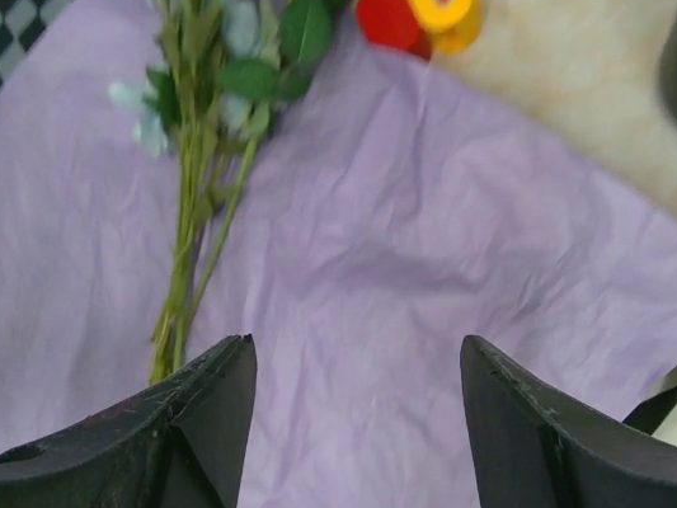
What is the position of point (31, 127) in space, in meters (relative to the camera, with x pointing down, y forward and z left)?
(-0.112, 0.504, 0.273)

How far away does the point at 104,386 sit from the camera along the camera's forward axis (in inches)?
18.04

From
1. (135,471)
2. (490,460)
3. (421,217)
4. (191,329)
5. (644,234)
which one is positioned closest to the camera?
(135,471)

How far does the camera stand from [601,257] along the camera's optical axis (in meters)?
0.290

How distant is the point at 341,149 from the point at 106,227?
22.1cm

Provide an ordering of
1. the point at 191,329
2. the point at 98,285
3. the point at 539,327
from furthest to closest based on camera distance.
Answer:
the point at 98,285 > the point at 191,329 > the point at 539,327

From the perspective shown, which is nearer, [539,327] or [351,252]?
[539,327]

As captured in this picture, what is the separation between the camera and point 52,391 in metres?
0.478

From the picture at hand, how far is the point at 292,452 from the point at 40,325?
271mm

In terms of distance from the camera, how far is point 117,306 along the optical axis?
0.466 meters

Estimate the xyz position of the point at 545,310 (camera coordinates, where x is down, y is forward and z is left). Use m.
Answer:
(0.032, 0.300, -0.116)

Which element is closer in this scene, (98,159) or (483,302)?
(483,302)

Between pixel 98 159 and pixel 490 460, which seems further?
pixel 98 159

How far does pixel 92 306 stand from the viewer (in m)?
0.476

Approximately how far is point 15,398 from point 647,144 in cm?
53.6

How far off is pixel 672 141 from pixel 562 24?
4.28 inches

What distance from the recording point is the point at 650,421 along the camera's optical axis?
0.930 ft

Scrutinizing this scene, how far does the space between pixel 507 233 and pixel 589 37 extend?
15.2 centimetres

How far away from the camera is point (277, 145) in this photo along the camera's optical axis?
43.0 cm

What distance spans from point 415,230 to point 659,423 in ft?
0.579

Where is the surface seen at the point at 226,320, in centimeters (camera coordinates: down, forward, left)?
(5.0, 41.7, 8.3)

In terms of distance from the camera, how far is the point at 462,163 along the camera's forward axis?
326 millimetres

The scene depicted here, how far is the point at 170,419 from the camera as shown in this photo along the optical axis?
89 millimetres
